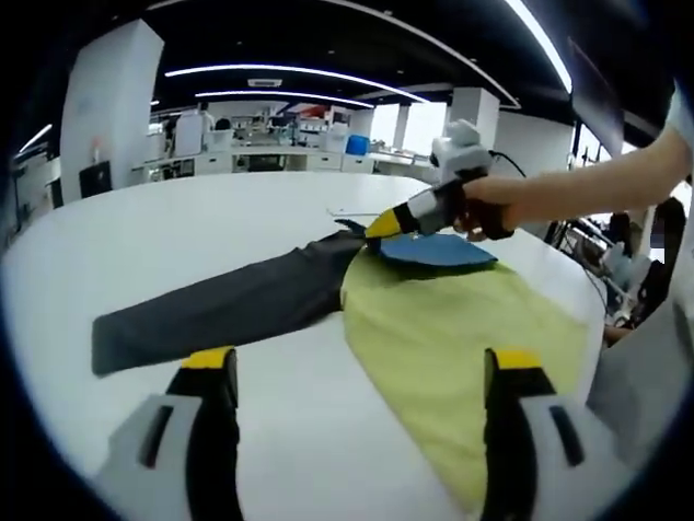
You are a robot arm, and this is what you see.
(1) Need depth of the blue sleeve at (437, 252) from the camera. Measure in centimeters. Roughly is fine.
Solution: 40
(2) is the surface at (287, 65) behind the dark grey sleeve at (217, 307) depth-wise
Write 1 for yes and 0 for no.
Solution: 1
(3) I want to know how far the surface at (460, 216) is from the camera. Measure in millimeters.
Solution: 256
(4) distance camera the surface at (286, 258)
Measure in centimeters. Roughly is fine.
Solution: 33
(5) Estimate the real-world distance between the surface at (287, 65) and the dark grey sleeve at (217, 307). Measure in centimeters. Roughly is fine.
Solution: 551
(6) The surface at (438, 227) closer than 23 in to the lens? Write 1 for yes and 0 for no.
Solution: 1
